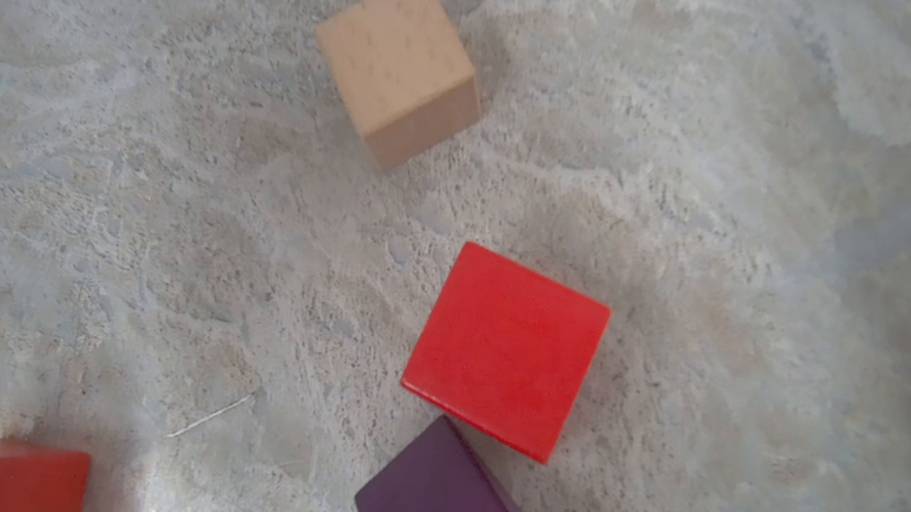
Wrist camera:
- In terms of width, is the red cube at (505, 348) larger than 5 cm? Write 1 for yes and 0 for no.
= 0
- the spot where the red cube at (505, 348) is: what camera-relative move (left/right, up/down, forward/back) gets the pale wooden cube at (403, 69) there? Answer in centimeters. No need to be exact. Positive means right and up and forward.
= (+2, -6, -2)
